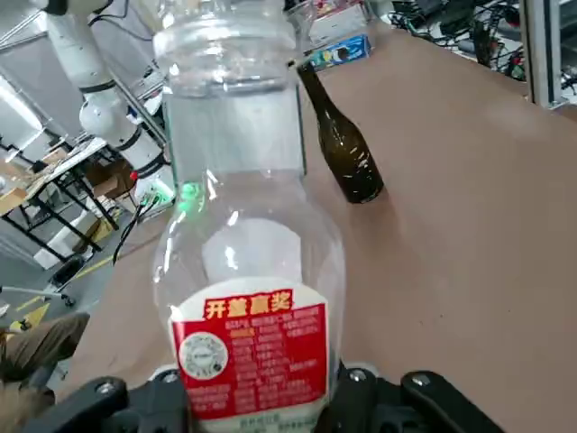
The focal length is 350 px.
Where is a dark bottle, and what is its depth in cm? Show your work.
Location: (349, 160)
Opposite edges: (303, 65), (370, 200)
Size in the image = √((370 − 303)² + (200 − 65)²) = 151 px
Actual size ≈ 29.4 cm
Depth = focal length × actual size / size in the image = 350 × 29.4 / 151 = 68.1 cm
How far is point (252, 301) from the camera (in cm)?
9.1
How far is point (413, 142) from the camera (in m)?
0.787
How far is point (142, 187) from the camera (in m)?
1.187
